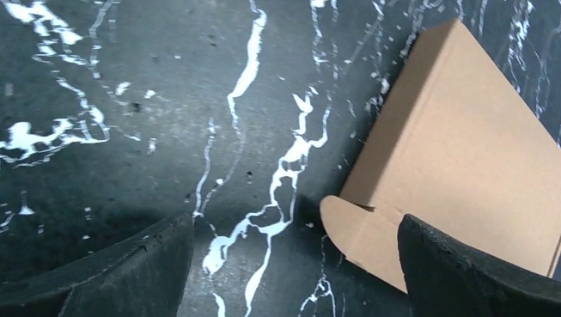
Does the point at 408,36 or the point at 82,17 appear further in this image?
the point at 408,36

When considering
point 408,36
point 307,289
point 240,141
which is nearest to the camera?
point 240,141

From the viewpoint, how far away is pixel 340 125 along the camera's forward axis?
0.225 meters

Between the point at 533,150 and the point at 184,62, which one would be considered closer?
the point at 184,62

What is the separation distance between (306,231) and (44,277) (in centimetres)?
14.9

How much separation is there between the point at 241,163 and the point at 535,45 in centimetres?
28.6

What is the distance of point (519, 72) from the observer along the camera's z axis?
0.304 meters

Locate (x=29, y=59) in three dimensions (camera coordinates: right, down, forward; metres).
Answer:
(-0.101, -0.040, 0.157)

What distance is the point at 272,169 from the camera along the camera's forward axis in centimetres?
20.6

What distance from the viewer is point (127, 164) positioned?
0.173 m

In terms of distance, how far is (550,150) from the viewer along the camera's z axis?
0.906 ft

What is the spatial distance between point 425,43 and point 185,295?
0.663 feet

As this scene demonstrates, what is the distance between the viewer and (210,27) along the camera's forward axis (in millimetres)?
189

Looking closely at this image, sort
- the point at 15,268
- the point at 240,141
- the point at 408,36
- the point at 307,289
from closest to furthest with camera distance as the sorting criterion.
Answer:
the point at 15,268 → the point at 240,141 → the point at 307,289 → the point at 408,36

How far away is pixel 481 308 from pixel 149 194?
0.481ft

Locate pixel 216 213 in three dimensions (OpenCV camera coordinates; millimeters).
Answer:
(-33, 29, 192)

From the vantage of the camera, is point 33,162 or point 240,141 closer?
point 33,162

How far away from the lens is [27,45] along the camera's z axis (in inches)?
6.16

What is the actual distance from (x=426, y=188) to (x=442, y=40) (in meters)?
0.089

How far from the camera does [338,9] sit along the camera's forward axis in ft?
0.729

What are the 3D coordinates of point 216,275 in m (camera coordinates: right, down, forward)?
(-0.033, 0.061, 0.193)

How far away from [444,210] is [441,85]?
2.97 inches

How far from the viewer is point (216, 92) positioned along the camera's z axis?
0.191 m
